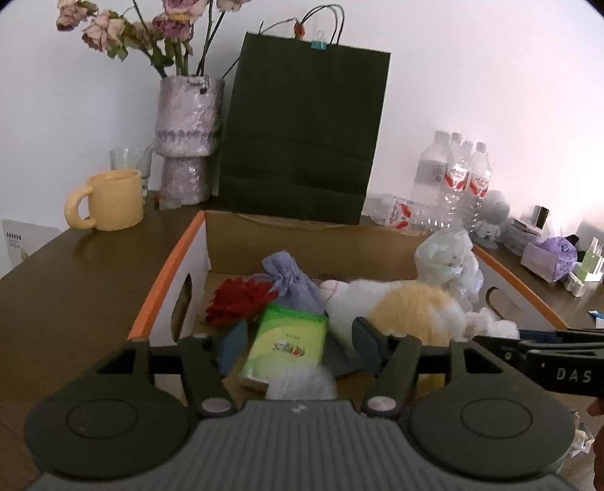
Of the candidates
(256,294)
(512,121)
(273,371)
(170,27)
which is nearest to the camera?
(273,371)

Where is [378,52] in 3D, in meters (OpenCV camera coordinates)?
(0.129, -0.334, 0.369)

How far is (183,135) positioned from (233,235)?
0.27 meters

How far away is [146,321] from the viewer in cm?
12.6

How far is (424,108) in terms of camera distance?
0.51 m

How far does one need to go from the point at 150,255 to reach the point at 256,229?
0.15 meters

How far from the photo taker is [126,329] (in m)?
0.21

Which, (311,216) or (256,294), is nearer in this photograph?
(256,294)

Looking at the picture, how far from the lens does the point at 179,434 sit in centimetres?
4.6

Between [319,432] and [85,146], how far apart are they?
0.81 m

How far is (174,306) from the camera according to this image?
17.2cm

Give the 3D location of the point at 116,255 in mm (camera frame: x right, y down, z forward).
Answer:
(-236, 3, 307)

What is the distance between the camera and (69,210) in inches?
11.59

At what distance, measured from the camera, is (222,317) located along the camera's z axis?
0.709 ft

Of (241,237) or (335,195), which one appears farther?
(335,195)

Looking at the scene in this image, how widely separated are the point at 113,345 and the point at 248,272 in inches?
6.66

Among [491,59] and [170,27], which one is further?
[491,59]

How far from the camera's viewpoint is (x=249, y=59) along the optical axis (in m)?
0.38

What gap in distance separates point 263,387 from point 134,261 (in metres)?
0.24

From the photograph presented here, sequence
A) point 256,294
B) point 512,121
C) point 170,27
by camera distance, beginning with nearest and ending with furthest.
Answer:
1. point 256,294
2. point 170,27
3. point 512,121

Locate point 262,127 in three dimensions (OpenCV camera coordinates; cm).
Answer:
(-6.3, -20.7, 43.2)

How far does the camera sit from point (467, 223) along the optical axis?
0.57 meters

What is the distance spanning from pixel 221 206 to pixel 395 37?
50.5 centimetres
